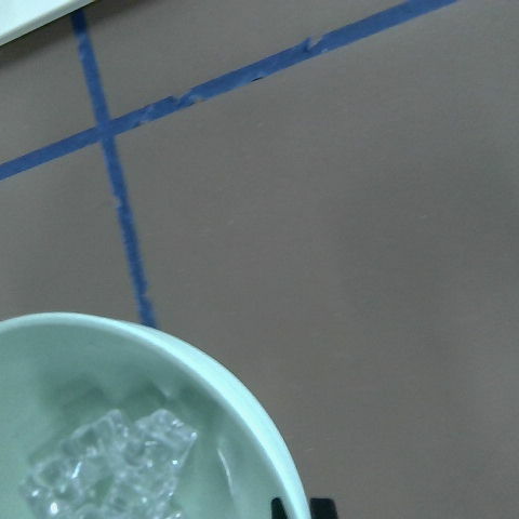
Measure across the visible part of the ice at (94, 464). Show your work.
Real size ≈ 5.4 cm
Endpoints: (36, 464), (183, 464)
Apparent size = 183 - 36 = 147 px
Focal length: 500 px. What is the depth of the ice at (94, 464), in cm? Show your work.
Depth = focal length · real size / apparent size = 500 · 5.4 / 147 = 18.4 cm
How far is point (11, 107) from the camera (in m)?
0.32
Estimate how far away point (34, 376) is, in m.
0.18
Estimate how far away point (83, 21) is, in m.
0.30
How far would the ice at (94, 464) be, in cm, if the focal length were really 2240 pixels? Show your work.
Depth = focal length · real size / apparent size = 2240 · 5.4 / 147 = 82.3 cm
